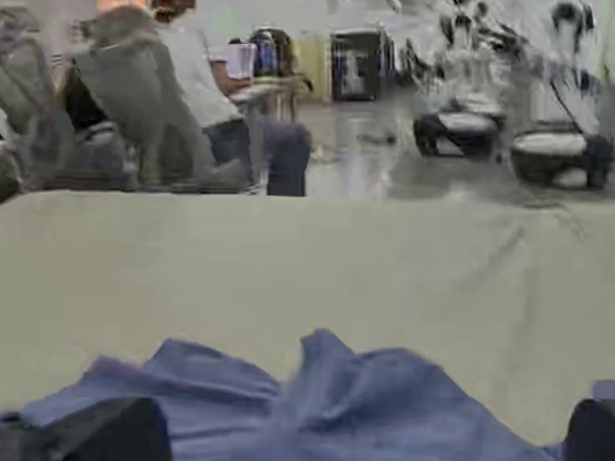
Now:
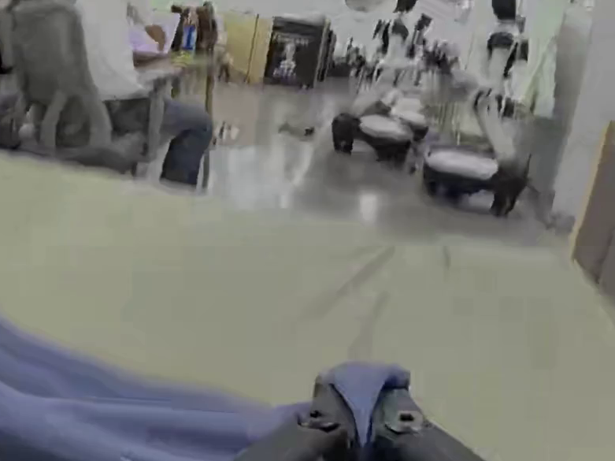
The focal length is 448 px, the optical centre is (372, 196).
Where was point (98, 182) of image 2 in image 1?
[224, 202]
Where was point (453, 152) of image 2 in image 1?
[538, 134]
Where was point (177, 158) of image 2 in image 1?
[283, 175]
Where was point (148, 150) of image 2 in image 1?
[252, 173]
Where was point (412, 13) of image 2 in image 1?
[468, 4]
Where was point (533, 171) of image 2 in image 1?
out of view
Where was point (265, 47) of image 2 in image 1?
[328, 65]
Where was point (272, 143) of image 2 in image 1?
[353, 158]
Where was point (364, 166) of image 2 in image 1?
[452, 162]
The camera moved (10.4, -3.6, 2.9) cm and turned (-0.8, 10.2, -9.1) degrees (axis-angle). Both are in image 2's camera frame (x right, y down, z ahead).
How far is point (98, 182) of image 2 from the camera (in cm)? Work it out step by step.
Same point in image 1: (224, 202)
Lens distortion: too large to triangulate
Depth by eye ≈ 96.7 cm
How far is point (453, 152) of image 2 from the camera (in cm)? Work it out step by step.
Same point in image 1: (538, 134)
Lens distortion: too large to triangulate
Depth by eye ≈ 305.1 cm
